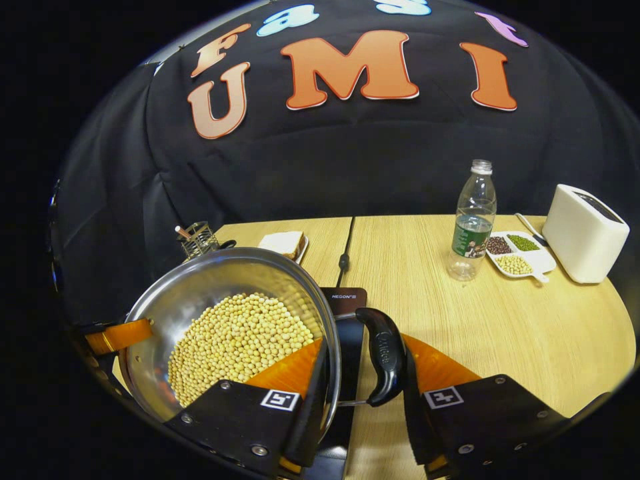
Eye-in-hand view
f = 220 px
(1) How far from the pot at pixel (197, 293) is the spot at (401, 145), in inches? Round it. Answer in JSON.
Solution: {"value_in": 23}
(2) How far from the spot at (529, 290) is the spot at (471, 280), in inches? Round it. Answer in JSON.
Solution: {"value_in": 5}
(3) How far from the spot at (248, 177) is the spot at (436, 343), in inches? Round it. Answer in JSON.
Solution: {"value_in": 27}
(4) How far from the spot at (199, 205) is the spot at (405, 261), in inches? Round it. Answer in JSON.
Solution: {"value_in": 30}
(5) distance camera the pot at pixel (197, 293)
Measure in inches. Round it. Answer in JSON.
Solution: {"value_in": 9}
(6) From the camera, how far is the spot at (248, 177), in inches? Round it. Answer in JSON.
Solution: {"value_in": 25}
(7) What is the depth value of the spot at (529, 290), in inches? Round it. Answer in JSON.
Solution: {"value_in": 9}
(8) Would the spot at (199, 205) be farther from the viewpoint than the spot at (405, 261)? Answer in JSON.
Solution: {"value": true}
